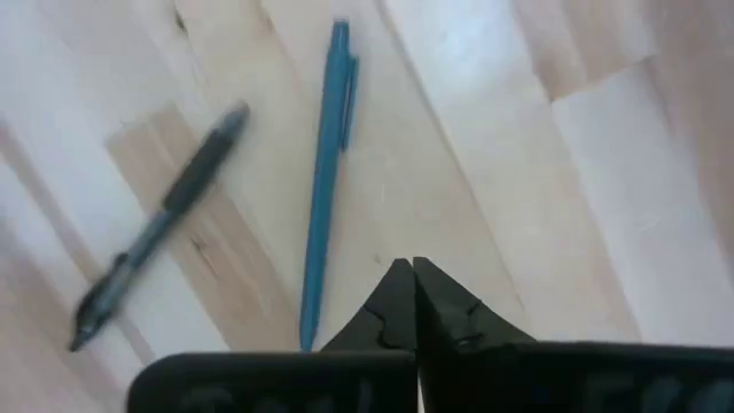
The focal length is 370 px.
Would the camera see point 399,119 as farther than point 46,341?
No

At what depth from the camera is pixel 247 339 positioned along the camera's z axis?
0.580ft

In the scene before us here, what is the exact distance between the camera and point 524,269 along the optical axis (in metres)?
0.17

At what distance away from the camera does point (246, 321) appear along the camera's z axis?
0.574 ft

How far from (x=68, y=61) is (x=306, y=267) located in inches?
5.20

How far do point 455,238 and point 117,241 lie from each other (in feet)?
0.50

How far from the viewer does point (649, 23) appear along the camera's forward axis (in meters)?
0.15

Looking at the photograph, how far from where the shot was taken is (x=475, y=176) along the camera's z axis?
0.522 feet

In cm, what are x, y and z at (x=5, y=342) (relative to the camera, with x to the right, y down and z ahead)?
(-17.8, 6.5, 18.0)

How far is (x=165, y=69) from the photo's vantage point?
0.15 m

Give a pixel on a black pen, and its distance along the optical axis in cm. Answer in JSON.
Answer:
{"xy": [155, 230], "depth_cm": 16.5}

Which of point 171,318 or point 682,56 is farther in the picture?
point 171,318

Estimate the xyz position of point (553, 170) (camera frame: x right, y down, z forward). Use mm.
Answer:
(79, -16, 158)

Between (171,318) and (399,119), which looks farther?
(171,318)

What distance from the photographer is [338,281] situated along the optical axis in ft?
0.56

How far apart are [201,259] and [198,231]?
0.044ft

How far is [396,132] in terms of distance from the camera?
0.16 metres

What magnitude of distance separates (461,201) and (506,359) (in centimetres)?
12.1

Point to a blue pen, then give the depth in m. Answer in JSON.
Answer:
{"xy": [325, 172], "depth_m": 0.156}
